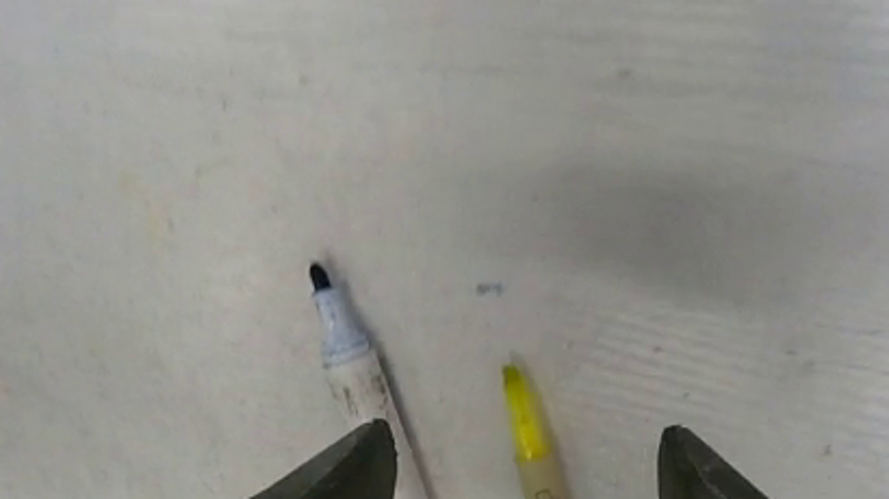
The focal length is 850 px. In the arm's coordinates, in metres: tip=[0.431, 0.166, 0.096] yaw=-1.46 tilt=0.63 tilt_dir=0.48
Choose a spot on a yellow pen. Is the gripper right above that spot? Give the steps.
Yellow pen: pixel (543, 480)
Spot straight below the gripper: (613, 331)
Offset right in the picture ≈ -0.018 m
Offset up in the picture ≈ -0.042 m
Picture right, in the arm's axes = (cos(yaw), sin(yaw)) = (cos(-1.46), sin(-1.46)) = (0.111, -0.994)
Picture up, in the arm's axes = (-sin(yaw), cos(yaw)) = (0.994, 0.111)
Move = offset right * picture right + offset up * picture up = -0.018 * (0.111, -0.994) + (-0.042) * (0.994, 0.111) = (-0.044, 0.013) m
Goal = tip + move = (0.431, 0.166) + (-0.044, 0.013) = (0.387, 0.179) m
Length of the move = sqrt((-0.044)^2 + 0.013^2) = 0.046 m
Lined up (within 0.02 m)? 0.046 >= 0.02, so no
